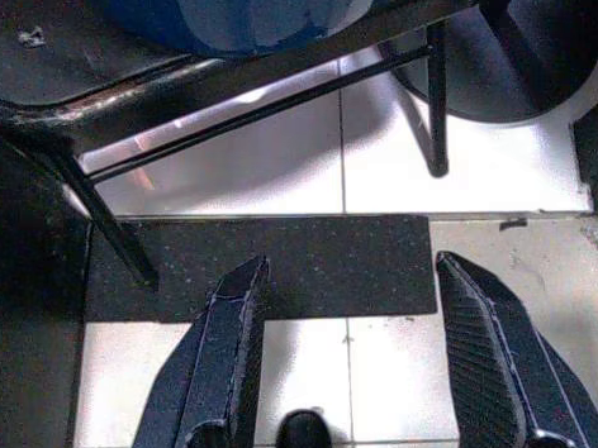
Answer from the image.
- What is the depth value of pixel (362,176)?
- 69cm.
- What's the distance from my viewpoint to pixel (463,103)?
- 70cm.
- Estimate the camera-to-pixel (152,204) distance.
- 68cm.
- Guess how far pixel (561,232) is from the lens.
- 71cm.
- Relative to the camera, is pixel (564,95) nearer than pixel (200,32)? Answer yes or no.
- No.
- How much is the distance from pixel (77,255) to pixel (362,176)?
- 38cm.
